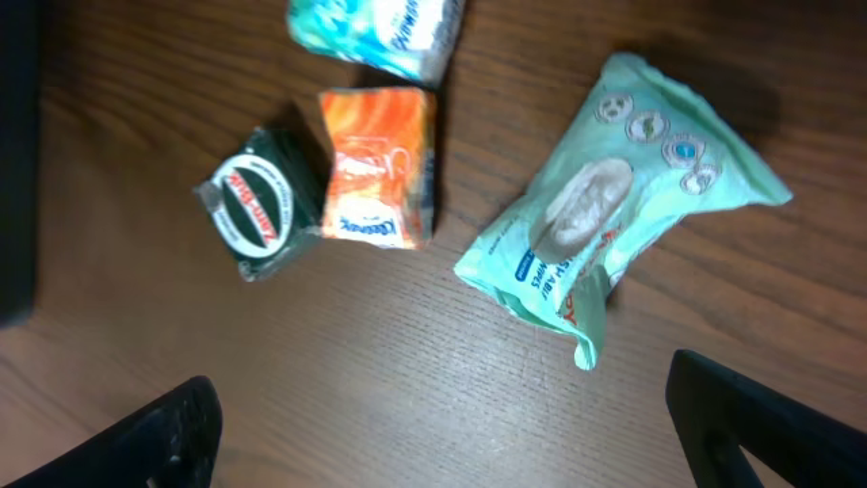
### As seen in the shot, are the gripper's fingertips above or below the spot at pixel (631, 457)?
above

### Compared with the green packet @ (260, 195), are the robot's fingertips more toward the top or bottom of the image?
bottom

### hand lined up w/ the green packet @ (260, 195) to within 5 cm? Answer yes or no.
no

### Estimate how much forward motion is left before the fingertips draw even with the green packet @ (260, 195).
approximately 146 mm

